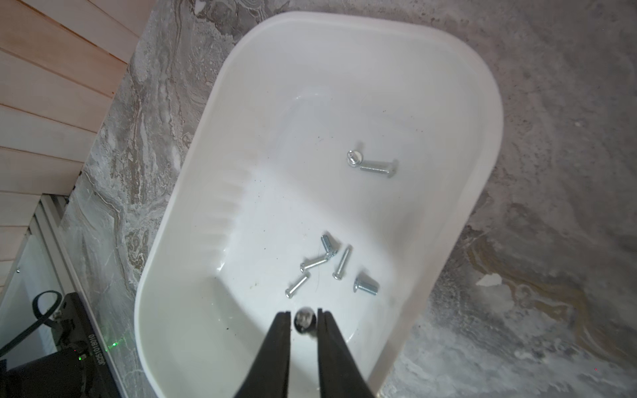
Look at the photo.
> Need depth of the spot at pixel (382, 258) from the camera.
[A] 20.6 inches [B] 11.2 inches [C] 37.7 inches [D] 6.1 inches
D
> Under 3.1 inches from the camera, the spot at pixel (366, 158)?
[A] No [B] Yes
A
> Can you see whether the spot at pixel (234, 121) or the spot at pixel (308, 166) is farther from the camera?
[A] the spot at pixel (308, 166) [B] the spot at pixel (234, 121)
A
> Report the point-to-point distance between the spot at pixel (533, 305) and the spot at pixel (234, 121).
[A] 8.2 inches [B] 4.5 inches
A
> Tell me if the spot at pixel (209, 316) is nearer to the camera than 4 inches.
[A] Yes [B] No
B
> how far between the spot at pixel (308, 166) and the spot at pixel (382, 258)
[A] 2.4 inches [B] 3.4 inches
B
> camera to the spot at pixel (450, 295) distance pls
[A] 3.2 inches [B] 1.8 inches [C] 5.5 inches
C
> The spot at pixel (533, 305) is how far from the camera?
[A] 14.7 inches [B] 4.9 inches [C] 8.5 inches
B
